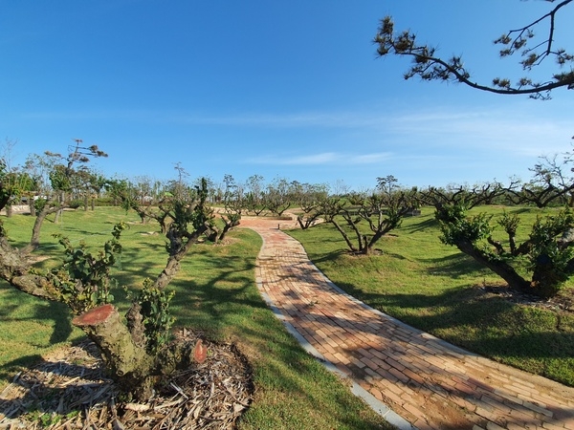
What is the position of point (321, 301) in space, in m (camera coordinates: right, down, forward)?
(0.77, 1.90, 5.99)

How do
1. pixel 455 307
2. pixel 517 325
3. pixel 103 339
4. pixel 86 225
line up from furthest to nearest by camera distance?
pixel 86 225, pixel 455 307, pixel 517 325, pixel 103 339

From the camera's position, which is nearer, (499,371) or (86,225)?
(499,371)

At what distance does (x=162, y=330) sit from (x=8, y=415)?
1.54 m

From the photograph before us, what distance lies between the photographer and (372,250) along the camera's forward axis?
9648 mm

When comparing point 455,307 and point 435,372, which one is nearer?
point 435,372

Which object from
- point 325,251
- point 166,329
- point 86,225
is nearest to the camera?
point 166,329

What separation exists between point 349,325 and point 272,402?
2.36 metres

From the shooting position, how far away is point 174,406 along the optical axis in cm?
274

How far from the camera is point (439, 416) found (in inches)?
110

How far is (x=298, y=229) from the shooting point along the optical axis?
1955cm

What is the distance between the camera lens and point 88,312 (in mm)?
2029

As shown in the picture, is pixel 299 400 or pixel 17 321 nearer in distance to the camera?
pixel 299 400

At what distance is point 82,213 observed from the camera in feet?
79.2

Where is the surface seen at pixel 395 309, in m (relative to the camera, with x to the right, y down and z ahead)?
(2.18, 1.89, 5.47)

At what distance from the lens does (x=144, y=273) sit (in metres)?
7.53

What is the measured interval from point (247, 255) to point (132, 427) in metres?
7.94

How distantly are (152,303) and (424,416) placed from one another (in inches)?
119

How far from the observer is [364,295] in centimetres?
627

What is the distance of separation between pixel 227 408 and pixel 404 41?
507cm

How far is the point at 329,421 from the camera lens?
2.69 meters

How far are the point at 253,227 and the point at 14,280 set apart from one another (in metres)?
17.5

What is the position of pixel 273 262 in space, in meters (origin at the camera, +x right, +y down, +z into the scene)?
(-0.49, 1.67, 9.63)
